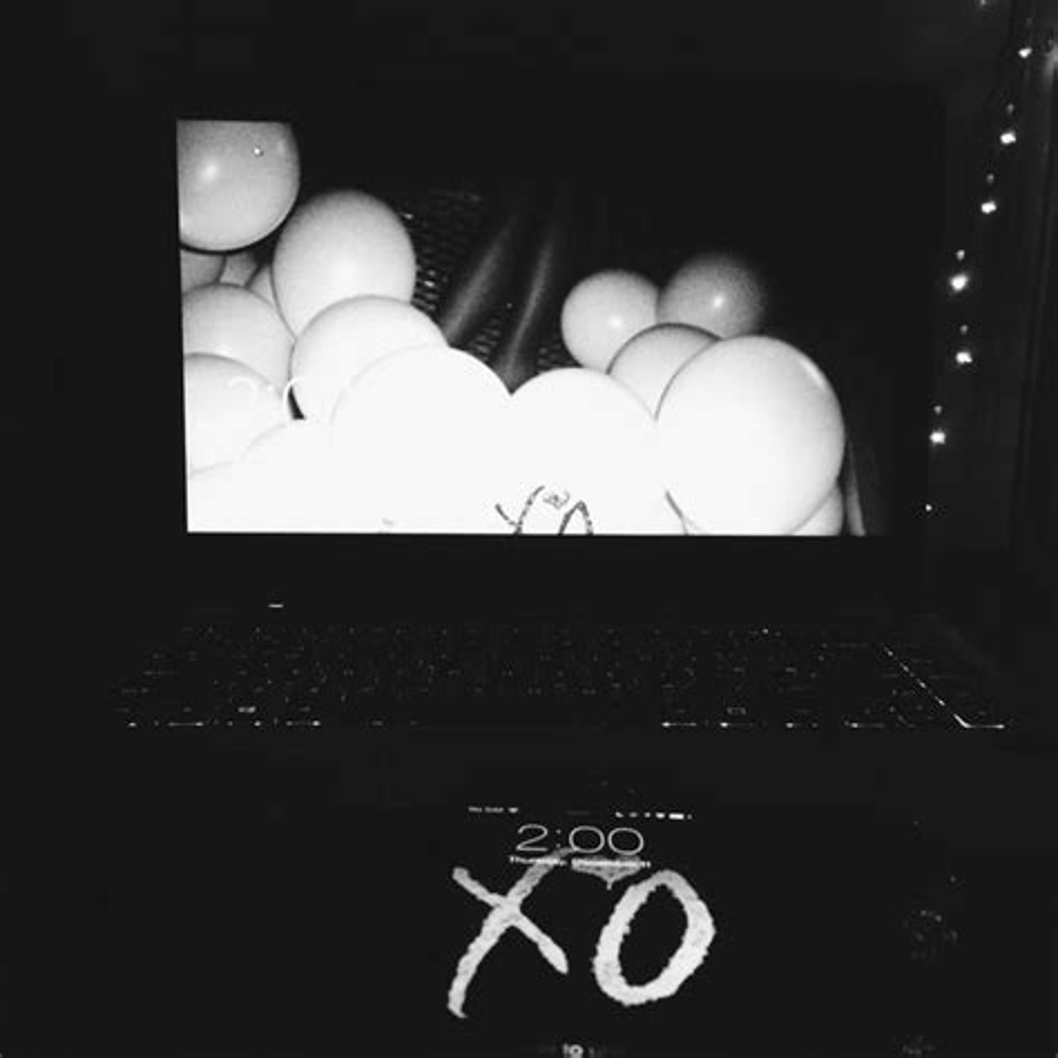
Please tell me the depth of the laptop at pixel x=550, y=422 as seen from the camera.
Answer: 84.4 cm.
How much deeper does the point at x=737, y=592 sit in the image than the point at x=1005, y=882?
Answer: 18.4 cm.
What's the distance between the laptop at pixel x=550, y=422 and the laptop keyboard at pixel x=559, y=681?
Answer: 15.6 cm.
